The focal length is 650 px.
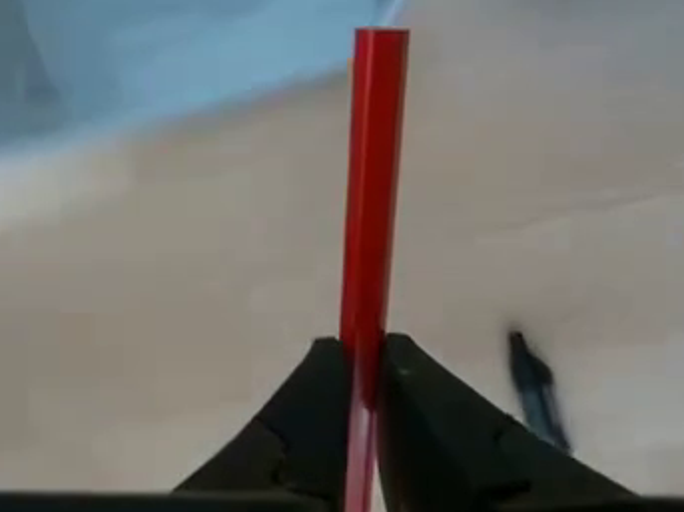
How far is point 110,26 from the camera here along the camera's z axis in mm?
222

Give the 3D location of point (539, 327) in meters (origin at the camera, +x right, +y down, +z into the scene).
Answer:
(0.070, 0.026, 0.239)

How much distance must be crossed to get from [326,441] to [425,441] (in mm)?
13

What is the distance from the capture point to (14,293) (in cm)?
25.3

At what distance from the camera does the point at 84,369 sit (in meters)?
0.258

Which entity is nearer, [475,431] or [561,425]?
[475,431]

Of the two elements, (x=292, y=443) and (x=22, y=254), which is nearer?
(x=292, y=443)

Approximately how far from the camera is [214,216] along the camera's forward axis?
23.8cm

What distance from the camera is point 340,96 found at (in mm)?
225

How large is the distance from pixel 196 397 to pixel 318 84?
131 millimetres

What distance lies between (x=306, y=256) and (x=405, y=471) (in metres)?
0.159

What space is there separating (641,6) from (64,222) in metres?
0.215

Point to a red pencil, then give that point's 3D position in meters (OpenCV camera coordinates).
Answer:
(367, 240), at (0.003, -0.002, 0.094)

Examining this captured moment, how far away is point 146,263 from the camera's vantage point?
0.245 metres

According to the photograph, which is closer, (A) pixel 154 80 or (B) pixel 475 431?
(B) pixel 475 431

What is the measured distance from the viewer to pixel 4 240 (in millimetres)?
247

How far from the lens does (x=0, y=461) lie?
0.897 ft

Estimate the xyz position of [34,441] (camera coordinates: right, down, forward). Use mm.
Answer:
(-134, 81, 269)
